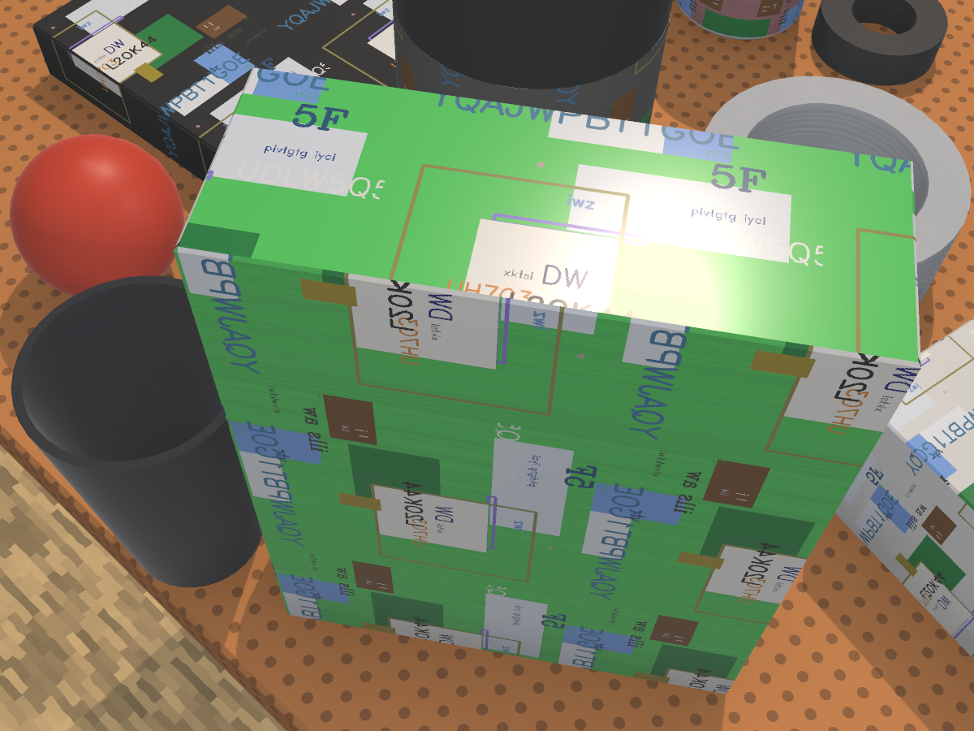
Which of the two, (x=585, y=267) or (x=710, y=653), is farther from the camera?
(x=710, y=653)

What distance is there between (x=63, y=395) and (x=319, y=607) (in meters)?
0.111

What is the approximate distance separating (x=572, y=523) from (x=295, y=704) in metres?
0.139

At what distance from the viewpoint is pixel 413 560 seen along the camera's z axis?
0.351m

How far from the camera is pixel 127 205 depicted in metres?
0.440

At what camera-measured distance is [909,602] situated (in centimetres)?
41.7

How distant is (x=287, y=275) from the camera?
243 mm

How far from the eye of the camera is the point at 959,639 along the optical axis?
1.333 feet

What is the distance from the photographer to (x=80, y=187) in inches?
17.10

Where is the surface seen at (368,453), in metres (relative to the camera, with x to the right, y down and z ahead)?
(-0.031, 0.023, 0.300)

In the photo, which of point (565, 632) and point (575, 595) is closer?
point (575, 595)

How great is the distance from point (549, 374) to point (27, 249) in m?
0.273

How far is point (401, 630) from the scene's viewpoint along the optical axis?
40.1cm

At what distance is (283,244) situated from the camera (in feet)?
0.799

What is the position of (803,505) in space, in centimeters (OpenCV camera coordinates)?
(7.7, 3.4, 28.3)

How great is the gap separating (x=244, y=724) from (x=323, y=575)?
39.43 inches

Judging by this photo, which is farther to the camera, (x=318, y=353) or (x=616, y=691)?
(x=616, y=691)
